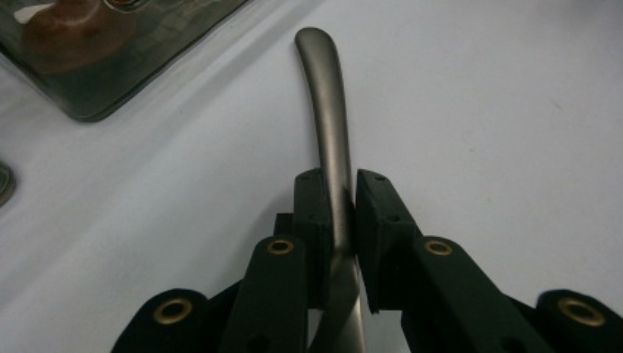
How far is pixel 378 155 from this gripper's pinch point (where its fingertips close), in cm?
2.4

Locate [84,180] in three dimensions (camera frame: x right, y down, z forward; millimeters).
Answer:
(-85, 2, 119)

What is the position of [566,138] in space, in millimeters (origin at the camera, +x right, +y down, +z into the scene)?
(103, -15, 127)

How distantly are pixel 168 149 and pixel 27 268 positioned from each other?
59mm

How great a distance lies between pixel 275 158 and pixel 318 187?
1.56 inches

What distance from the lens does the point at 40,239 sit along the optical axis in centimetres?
10.8

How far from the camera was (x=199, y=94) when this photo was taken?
0.137 metres

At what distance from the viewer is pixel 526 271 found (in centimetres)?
10.4

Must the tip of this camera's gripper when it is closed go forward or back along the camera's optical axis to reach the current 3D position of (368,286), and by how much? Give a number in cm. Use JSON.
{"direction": "back", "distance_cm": 3.3}

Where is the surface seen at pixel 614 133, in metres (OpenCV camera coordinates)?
(0.124, -0.017, 0.128)

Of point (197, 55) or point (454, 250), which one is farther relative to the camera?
point (197, 55)

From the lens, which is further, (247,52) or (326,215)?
(247,52)

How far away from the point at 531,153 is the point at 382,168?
5.9 cm

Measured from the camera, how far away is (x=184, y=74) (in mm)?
142

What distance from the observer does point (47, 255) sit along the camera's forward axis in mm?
106

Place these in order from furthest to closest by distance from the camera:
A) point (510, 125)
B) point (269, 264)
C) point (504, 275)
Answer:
point (510, 125) > point (504, 275) > point (269, 264)

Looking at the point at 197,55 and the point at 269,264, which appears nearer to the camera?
the point at 269,264

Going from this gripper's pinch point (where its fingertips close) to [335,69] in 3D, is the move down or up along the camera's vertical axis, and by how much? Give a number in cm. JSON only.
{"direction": "up", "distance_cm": 5.2}

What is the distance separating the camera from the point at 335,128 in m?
0.117

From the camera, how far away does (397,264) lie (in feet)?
0.241

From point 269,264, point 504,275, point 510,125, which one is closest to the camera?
point 269,264

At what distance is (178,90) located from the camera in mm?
138

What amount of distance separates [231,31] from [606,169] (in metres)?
0.169

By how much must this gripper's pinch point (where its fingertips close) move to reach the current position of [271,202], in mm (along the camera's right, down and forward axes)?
(-25, 3, 2)

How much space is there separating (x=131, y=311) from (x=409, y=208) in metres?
0.097

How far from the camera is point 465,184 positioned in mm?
118

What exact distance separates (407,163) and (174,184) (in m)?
0.088
